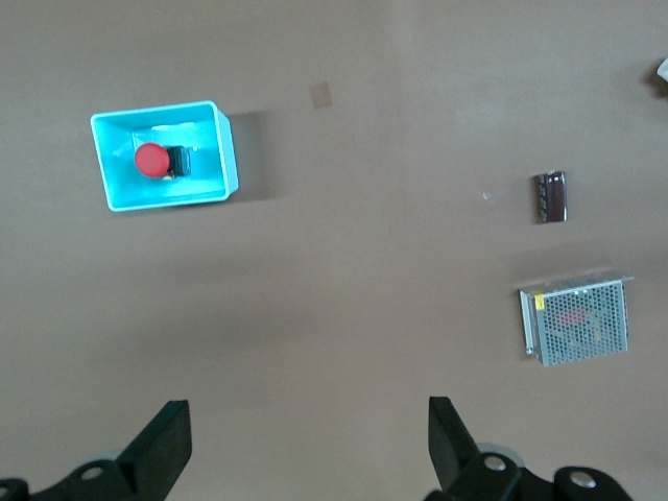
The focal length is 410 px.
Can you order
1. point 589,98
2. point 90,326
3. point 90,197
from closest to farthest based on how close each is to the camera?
point 589,98
point 90,197
point 90,326

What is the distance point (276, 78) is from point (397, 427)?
0.505 metres

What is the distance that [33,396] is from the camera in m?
0.595

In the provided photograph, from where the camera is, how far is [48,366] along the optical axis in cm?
58.5

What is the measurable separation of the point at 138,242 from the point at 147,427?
471mm

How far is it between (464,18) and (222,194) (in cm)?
35.6

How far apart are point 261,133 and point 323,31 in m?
0.142

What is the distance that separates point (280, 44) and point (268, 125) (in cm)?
9.7

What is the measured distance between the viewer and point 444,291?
54.5cm

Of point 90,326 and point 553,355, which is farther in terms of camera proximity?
point 90,326

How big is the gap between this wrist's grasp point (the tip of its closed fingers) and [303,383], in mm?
433

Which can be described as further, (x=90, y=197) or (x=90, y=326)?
(x=90, y=326)

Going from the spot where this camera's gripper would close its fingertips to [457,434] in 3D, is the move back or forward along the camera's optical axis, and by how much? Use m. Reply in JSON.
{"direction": "back", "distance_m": 0.044}

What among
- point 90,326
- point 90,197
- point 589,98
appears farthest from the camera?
point 90,326

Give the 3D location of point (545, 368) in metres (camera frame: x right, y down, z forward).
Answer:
(0.292, 0.160, 0.563)

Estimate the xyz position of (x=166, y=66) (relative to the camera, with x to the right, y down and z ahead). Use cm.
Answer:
(-21.2, -23.5, 49.9)

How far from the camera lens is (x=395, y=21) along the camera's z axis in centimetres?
48.0

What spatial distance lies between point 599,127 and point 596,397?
14.55 inches

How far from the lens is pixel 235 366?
1.889 feet

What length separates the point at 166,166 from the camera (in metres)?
0.450

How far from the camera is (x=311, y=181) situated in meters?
0.521

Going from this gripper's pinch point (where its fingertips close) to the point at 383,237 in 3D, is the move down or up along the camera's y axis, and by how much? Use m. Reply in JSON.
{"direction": "up", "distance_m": 0.085}

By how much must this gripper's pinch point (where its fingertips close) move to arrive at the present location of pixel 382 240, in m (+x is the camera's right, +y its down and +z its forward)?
(0.070, -0.081, 0.370)

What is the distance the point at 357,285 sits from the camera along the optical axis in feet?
1.795

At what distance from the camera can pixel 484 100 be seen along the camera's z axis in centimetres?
49.5

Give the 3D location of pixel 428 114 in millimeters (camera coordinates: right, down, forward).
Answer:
(113, -175, 500)
